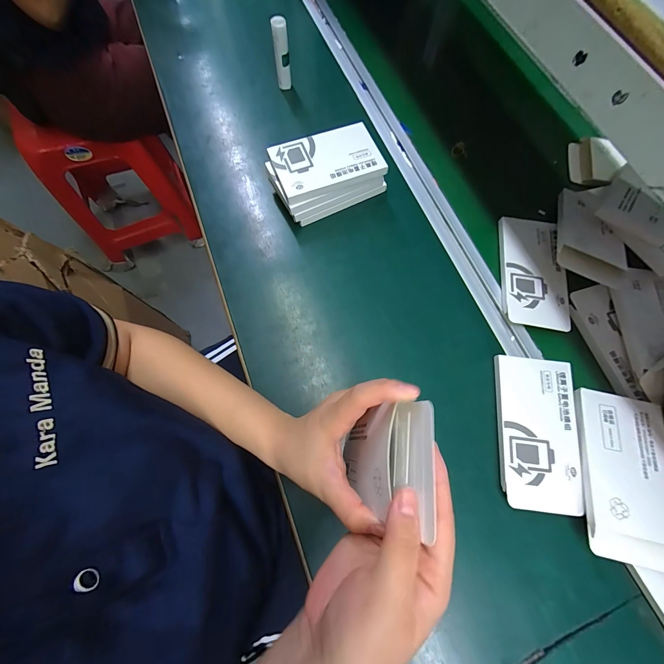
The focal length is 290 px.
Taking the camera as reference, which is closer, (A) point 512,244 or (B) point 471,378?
(B) point 471,378

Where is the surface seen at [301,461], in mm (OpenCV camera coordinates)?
(-25, 105, 238)

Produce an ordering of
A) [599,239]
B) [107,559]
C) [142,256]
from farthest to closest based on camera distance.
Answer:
1. [142,256]
2. [599,239]
3. [107,559]

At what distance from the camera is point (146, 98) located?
27.06 inches

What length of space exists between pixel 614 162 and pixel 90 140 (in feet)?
3.679

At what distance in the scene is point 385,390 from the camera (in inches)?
7.88

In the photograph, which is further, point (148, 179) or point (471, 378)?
point (148, 179)

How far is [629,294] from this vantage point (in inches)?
14.27

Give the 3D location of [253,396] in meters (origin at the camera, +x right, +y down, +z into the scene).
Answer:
(-0.080, 0.066, 0.302)

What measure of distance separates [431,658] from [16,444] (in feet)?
1.207

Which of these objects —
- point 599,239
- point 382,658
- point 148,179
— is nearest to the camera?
point 382,658

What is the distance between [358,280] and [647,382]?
0.344m

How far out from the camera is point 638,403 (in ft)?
1.057

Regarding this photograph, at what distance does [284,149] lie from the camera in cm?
37.5

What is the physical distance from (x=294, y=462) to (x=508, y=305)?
310mm

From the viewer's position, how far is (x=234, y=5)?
58.0 cm

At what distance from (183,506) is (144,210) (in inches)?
53.35

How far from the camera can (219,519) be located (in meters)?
0.246

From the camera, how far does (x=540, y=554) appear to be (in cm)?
29.2

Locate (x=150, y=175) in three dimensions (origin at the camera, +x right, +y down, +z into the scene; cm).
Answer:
(-54.9, -47.4, 89.2)

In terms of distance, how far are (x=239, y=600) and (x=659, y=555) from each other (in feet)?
1.238

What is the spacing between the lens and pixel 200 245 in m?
1.166

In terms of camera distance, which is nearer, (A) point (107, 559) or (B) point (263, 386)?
(A) point (107, 559)
